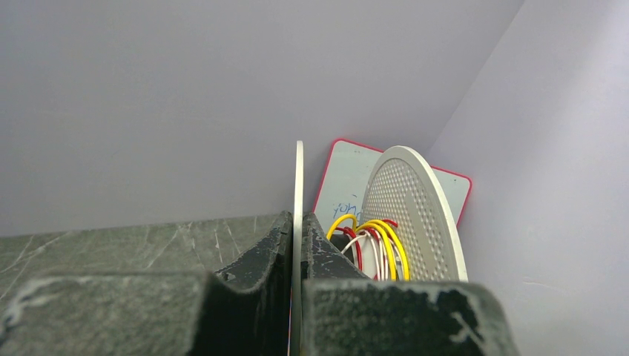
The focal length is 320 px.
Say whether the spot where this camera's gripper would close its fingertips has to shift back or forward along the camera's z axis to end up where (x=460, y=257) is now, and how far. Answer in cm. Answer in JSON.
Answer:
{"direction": "back", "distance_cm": 2.6}

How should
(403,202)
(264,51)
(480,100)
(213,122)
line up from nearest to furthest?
(403,202) < (264,51) < (213,122) < (480,100)

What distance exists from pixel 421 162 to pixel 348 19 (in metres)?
0.594

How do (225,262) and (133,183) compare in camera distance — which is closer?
(133,183)

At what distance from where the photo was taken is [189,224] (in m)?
0.846

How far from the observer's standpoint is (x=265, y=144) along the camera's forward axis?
79.4 cm

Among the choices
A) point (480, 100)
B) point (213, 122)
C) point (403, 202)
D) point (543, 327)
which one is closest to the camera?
point (403, 202)

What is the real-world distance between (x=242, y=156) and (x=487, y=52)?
714 millimetres

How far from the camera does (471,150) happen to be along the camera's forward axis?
90.9 cm

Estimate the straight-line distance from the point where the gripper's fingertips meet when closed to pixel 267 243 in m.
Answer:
0.046

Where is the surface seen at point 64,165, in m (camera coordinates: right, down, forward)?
(-0.502, -0.030, 0.637)

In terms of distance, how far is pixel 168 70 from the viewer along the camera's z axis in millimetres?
596

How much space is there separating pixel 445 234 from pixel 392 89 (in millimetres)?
757

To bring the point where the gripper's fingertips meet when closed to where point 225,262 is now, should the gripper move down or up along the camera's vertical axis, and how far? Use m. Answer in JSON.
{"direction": "down", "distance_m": 0.188}

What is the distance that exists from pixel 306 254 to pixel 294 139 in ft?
2.406

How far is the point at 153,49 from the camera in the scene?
1.846 ft

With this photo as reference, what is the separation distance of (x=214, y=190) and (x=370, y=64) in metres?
0.498

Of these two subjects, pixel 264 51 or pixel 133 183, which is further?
pixel 133 183

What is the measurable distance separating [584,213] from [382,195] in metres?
0.707

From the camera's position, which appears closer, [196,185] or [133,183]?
[133,183]

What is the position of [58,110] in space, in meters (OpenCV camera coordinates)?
(-0.458, -0.126, 0.569)

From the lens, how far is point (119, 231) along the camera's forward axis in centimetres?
77.1

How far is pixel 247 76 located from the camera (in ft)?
2.168

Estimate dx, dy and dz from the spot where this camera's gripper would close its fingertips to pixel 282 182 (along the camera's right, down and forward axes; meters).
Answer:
(-0.082, -0.010, 0.750)

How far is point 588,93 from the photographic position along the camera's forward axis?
0.662 metres

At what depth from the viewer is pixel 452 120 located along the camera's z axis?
3.161 feet

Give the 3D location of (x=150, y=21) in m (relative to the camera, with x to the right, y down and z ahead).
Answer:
(-0.273, -0.266, 0.532)
